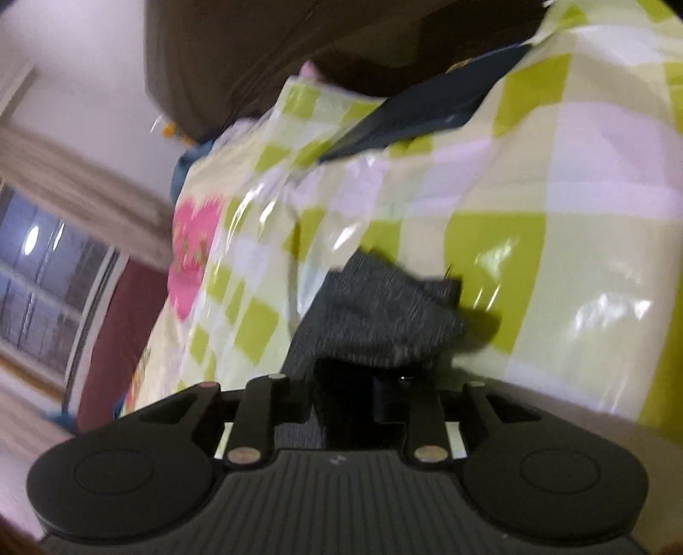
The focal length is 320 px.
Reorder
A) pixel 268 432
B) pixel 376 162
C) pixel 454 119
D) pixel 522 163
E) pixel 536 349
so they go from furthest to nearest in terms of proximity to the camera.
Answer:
pixel 376 162 > pixel 454 119 > pixel 522 163 > pixel 536 349 > pixel 268 432

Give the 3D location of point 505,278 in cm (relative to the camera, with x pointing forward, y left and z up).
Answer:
(11.6, -6.8, 0.4)

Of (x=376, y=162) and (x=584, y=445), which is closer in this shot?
(x=584, y=445)

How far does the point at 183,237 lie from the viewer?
27.65 inches

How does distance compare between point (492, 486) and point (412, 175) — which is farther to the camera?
point (412, 175)

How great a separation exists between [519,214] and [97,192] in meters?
2.41

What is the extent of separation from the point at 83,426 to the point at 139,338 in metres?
1.01

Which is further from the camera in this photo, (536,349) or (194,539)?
(536,349)

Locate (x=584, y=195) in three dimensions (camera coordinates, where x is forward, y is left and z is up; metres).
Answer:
(0.089, -0.093, 0.035)

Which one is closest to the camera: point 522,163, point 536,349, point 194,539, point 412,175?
point 194,539

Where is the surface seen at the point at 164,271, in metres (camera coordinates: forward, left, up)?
(1.955, 1.211, 0.110)

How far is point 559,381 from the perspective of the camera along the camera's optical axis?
84mm

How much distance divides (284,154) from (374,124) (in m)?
0.21

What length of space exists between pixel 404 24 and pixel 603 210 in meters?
0.41

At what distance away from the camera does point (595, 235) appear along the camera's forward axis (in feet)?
0.27

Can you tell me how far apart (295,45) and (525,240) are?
0.56 meters

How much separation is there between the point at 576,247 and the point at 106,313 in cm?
254.4

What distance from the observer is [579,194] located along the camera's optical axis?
0.09 m

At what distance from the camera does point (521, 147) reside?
0.12m

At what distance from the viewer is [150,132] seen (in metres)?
1.75

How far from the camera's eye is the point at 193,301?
0.63m

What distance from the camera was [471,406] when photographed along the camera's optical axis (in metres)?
0.08

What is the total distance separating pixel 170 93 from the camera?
0.84 metres
